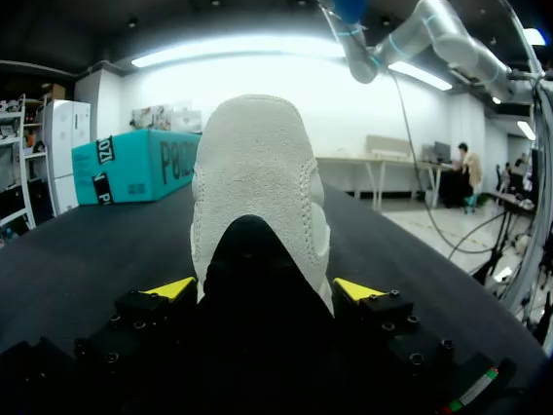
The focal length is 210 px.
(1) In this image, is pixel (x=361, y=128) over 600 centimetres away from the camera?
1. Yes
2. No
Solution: 2. No
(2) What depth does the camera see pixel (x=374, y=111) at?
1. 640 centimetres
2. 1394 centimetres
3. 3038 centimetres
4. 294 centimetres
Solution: 4. 294 centimetres
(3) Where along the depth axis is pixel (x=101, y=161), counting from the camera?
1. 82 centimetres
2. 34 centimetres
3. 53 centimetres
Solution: 2. 34 centimetres
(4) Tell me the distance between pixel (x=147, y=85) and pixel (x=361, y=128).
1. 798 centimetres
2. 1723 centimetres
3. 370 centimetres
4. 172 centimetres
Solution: 3. 370 centimetres
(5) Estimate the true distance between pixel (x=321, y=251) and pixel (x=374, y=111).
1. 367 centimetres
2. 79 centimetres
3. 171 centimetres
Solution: 1. 367 centimetres
